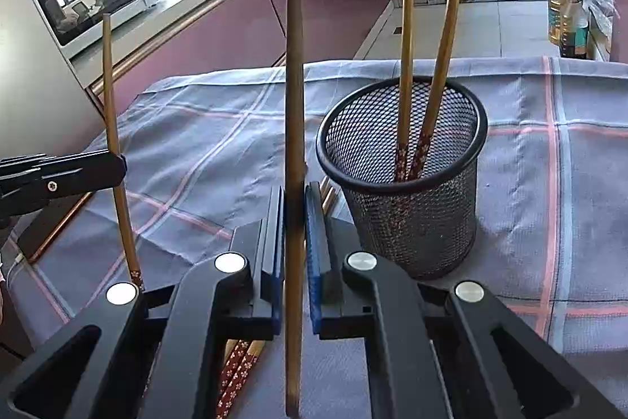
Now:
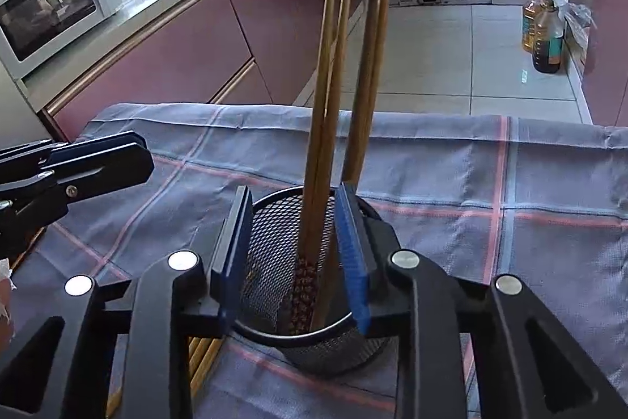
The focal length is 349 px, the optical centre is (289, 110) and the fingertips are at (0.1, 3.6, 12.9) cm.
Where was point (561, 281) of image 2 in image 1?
[620, 179]
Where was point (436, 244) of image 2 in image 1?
[503, 157]
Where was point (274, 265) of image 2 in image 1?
[371, 153]
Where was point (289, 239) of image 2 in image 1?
[386, 126]
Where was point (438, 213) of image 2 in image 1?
[500, 131]
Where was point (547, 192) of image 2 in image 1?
[592, 112]
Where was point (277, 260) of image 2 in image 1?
[375, 144]
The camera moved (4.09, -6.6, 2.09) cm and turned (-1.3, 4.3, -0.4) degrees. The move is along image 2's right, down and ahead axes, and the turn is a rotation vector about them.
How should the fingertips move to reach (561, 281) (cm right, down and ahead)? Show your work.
Same point in image 1: (620, 179)
Lens distortion: too large to triangulate
Estimated depth ≈ 15.8 cm
Right of the camera ≈ 18.3 cm
Down from the camera ≈ 11.5 cm
From the fingertips = (right, down, depth) - fingertips = (18.3, 11.5, 15.8) - (0.1, 3.6, 12.9) = (18.2, 7.9, 2.9) cm
Between the fingers? no
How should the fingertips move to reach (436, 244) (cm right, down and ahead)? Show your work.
Same point in image 1: (503, 157)
Lens distortion: too large to triangulate
Estimated depth ≈ 22.3 cm
Right of the camera ≈ 10.6 cm
Down from the camera ≈ 9.7 cm
From the fingertips = (right, down, depth) - fingertips = (10.6, 9.7, 22.3) - (0.1, 3.6, 12.9) = (10.5, 6.1, 9.4) cm
Between the fingers? no
